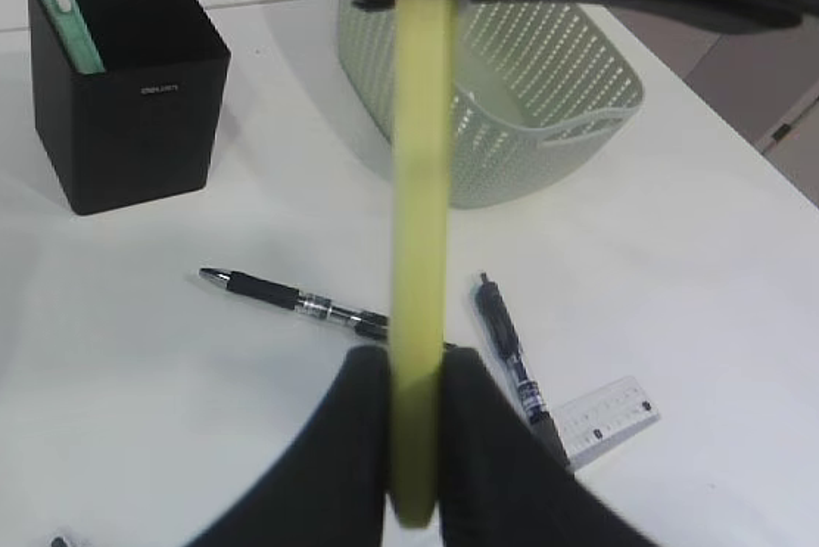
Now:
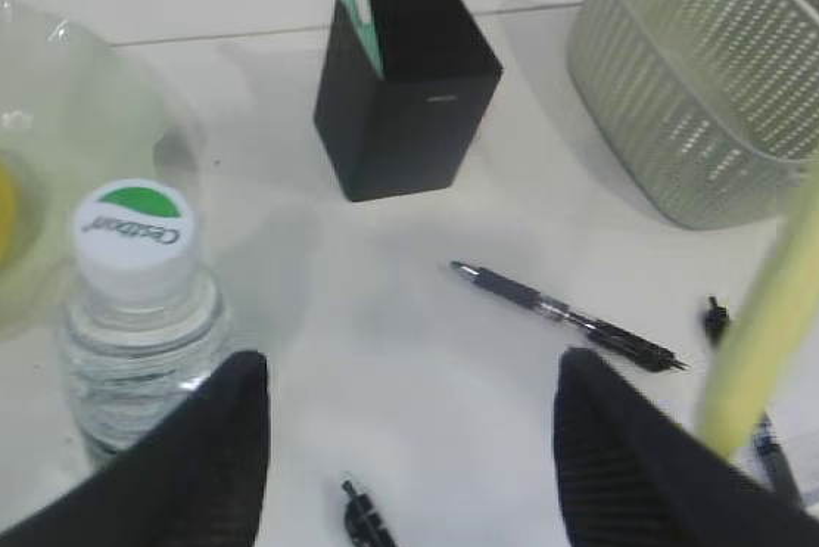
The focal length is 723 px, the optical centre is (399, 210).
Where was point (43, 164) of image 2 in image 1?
out of view
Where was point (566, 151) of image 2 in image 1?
[335, 140]
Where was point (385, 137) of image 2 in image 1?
[97, 138]
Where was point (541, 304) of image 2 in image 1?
[302, 302]
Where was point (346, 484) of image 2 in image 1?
[57, 541]
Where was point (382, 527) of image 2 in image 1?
out of view
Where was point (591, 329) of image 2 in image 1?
[357, 321]
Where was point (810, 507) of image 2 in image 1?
[579, 470]
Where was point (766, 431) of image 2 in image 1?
[535, 400]
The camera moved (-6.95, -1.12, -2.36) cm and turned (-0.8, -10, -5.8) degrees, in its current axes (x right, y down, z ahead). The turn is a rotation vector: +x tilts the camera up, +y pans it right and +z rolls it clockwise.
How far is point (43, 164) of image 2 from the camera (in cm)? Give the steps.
In image 1: out of view, so can't triangulate
Depth ≈ 39.5 cm
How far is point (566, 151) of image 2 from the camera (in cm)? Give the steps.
In image 1: (335, 140)
Lens distortion: small
Without the rotation = (335, 140) rotated by (0.8, 10, 5.8) degrees = (469, 130)
Parallax in x = 469 − 566 = -97 px
Pixels from centre = 469 − 399 = 70 px
Depth = (focal length × move right − pixels from centre × move ahead) ÷ parallax = (723 × (-6.95) − 70 × (-2.36)) ÷ (-97) = (-5024.85 − (-165.2)) ÷ (-97) = -4859.65 ÷ (-97) = 50.1 cm
